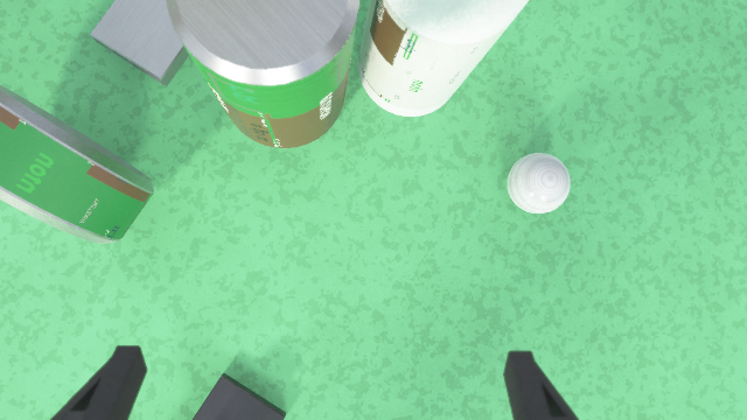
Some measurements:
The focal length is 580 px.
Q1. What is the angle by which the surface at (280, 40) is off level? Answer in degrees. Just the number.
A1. 0

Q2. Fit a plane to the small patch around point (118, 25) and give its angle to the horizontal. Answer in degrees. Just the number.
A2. 0

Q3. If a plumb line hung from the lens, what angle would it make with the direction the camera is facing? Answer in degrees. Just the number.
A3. 7

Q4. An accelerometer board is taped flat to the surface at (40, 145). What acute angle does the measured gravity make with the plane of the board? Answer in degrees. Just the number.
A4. 76

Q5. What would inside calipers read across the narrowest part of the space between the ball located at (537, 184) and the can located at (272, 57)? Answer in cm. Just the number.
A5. 9.6

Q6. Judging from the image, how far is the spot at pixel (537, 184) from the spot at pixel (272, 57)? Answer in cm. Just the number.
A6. 15.8

